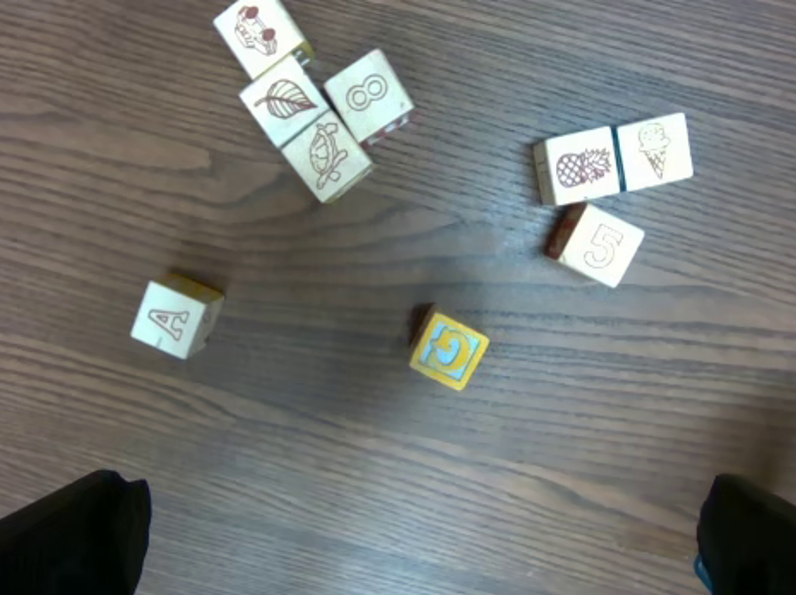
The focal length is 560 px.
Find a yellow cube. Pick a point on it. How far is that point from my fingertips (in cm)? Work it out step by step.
Where the fingertips would meet: at (397, 506), depth ≈ 9.5 cm
Yellow cube: at (449, 346), depth ≈ 26.5 cm
Forward = object depth − fingertip depth = 26.5 − 9.5 = 17.0 cm
Right of the fingertips ≈ 2.3 cm
Down from the fingertips ≈ -1.6 cm
Distance = √(forward² + right² + down²) = √(17.0² + 2.3² + (-1.6)²) = 17.2 cm
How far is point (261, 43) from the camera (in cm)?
24.3
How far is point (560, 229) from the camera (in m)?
0.273
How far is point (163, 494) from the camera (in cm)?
31.6
